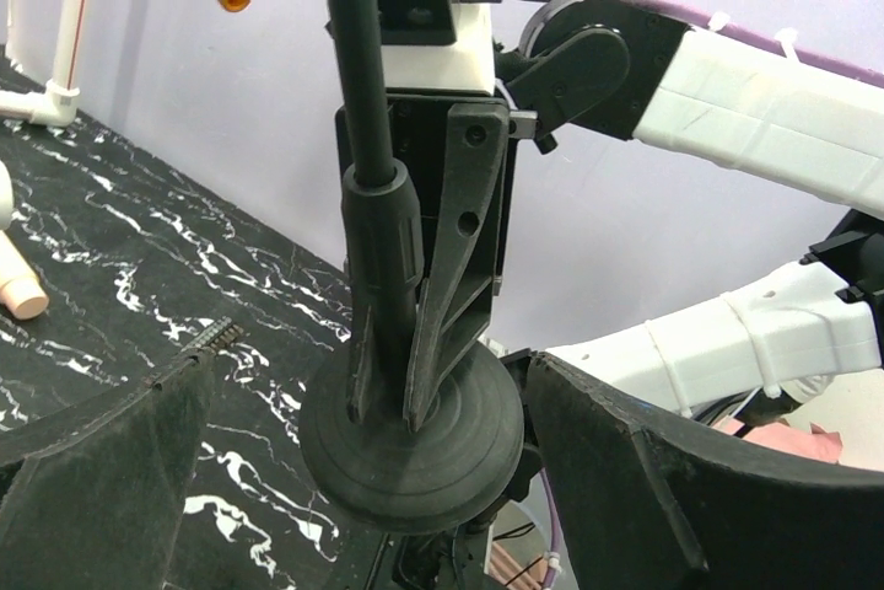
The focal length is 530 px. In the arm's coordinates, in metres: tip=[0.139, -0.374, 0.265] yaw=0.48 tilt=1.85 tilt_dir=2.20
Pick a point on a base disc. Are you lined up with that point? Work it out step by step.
Base disc: pixel (414, 482)
Where the gripper would land if it went straight down: below the image
Offset right in the image ≈ 0.056 m
Offset up in the image ≈ 0.032 m
Image right, in the arm's axes = (cos(yaw), sin(yaw)) = (cos(0.48), sin(0.48)) = (0.887, 0.462)
Image up, in the arm's axes = (-sin(yaw), cos(yaw)) = (-0.462, 0.887)
Move = offset right · image right + offset up · image up = 0.056 · (0.887, 0.462) + 0.032 · (-0.462, 0.887) = (0.035, 0.054) m
Goal = tip + move = (0.139, -0.374) + (0.035, 0.054) = (0.174, -0.320) m
Distance to move = √(0.035² + 0.054²) = 0.064 m
Lined up (within 0.02 m)? 0.064 ≥ 0.02, so no
